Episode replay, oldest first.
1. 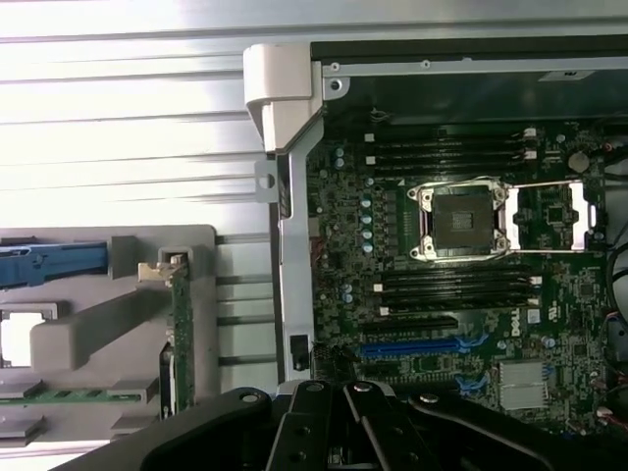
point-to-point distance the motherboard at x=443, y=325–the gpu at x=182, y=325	23.4 cm
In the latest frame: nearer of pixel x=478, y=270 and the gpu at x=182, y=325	the gpu at x=182, y=325
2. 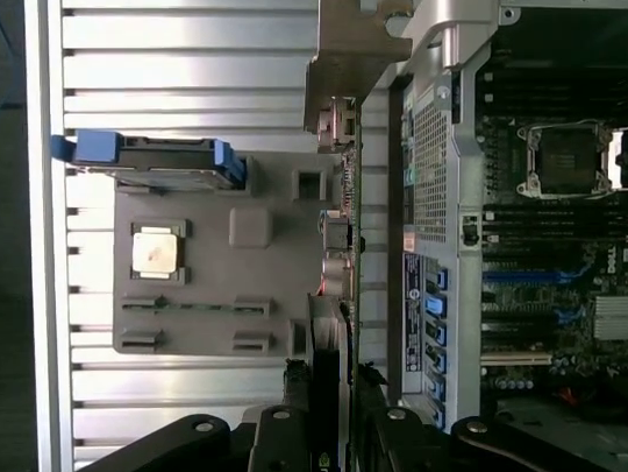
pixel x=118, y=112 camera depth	46.6 cm
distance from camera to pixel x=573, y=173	46.1 cm
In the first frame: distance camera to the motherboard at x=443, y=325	36.2 cm
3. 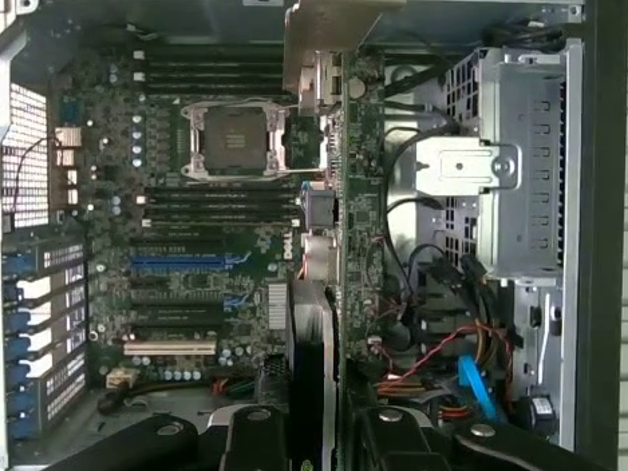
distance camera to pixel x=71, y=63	47.3 cm
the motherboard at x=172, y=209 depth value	49.9 cm
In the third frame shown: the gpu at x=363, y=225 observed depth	51.7 cm
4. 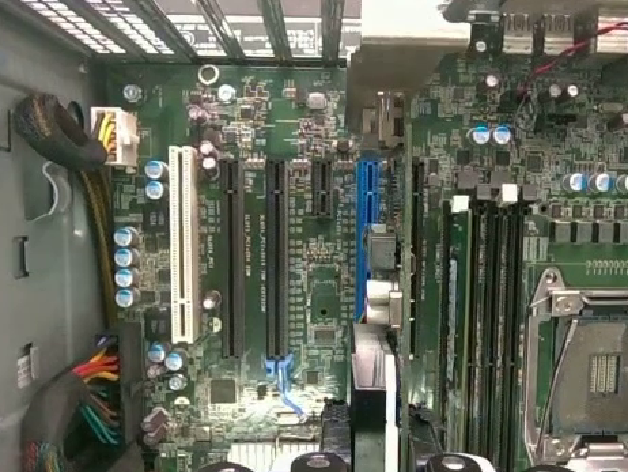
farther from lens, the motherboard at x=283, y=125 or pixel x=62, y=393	the motherboard at x=283, y=125
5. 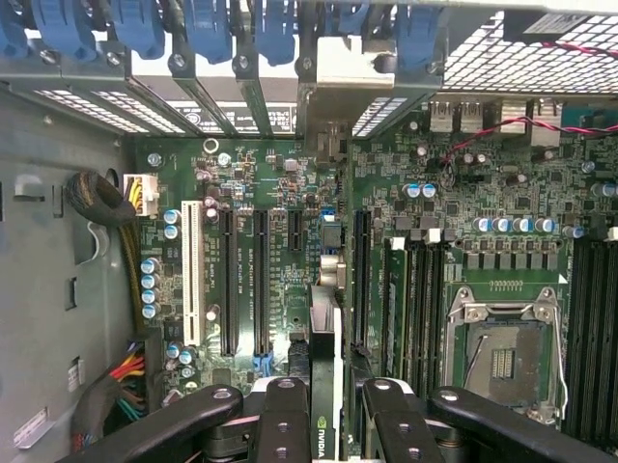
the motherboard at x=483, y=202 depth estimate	23.9 cm
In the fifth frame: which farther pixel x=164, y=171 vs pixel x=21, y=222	pixel x=164, y=171
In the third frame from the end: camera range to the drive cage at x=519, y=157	44.0 cm
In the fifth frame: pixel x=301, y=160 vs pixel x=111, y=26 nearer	pixel x=111, y=26
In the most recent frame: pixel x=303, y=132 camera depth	21.4 cm
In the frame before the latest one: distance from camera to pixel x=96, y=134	21.7 cm
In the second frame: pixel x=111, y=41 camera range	46.4 cm
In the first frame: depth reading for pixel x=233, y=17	37.0 cm
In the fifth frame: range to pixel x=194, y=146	23.0 cm
